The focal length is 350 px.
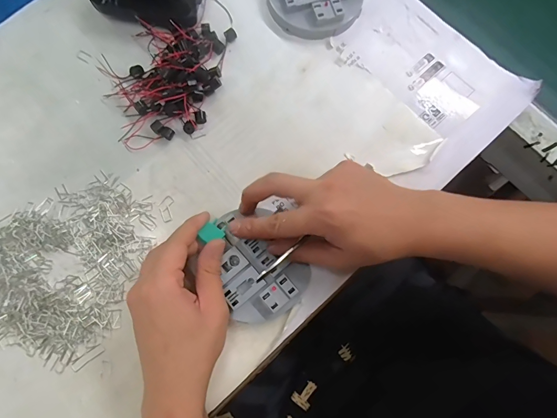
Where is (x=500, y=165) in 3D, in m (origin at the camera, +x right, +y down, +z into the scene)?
(0.254, -0.050, 0.421)

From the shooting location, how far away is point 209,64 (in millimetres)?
369

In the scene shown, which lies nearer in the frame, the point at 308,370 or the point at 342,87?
the point at 342,87

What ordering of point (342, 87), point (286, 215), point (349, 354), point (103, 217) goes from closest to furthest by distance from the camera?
1. point (286, 215)
2. point (103, 217)
3. point (342, 87)
4. point (349, 354)

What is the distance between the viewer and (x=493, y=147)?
40.8 centimetres

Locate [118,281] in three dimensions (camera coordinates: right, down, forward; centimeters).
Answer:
(-15.1, 6.9, 31.8)

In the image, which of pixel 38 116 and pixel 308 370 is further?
pixel 308 370

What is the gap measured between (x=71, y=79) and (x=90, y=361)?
0.928 ft

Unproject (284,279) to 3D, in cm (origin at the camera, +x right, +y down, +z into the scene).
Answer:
(0.5, 6.3, 30.9)

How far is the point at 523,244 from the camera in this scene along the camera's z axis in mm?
279

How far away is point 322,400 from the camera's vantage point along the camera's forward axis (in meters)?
0.399

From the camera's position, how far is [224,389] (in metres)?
0.300

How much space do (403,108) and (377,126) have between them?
3.4 cm

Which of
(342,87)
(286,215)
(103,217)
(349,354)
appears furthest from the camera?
(349,354)

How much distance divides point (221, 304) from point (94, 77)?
27.4cm

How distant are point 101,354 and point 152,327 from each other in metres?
0.100

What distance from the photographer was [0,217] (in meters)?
0.323

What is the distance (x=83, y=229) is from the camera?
32.3cm

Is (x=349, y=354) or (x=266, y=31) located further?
(x=349, y=354)

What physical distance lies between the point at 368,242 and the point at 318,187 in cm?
5.7

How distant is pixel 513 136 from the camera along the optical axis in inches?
14.97

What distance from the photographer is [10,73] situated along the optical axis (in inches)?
13.73

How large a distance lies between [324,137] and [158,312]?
230mm
